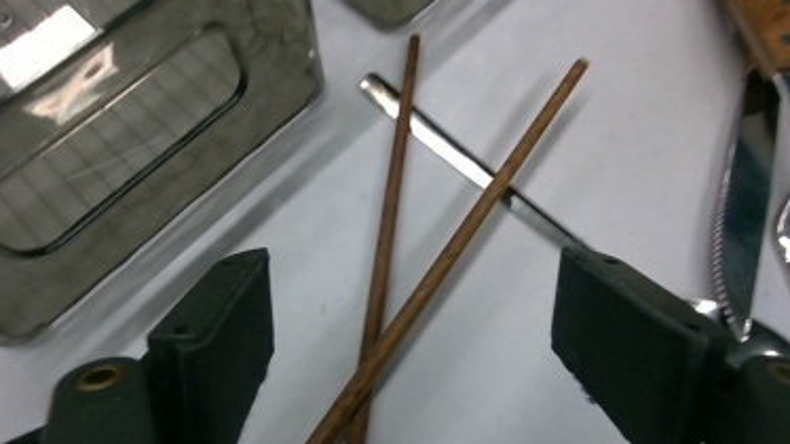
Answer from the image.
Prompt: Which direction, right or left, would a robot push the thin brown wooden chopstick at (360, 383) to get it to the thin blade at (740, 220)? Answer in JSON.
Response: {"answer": "right"}

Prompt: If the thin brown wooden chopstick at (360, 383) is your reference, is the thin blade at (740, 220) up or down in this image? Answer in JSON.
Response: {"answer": "up"}

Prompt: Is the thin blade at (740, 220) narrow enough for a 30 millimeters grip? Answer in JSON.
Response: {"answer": true}

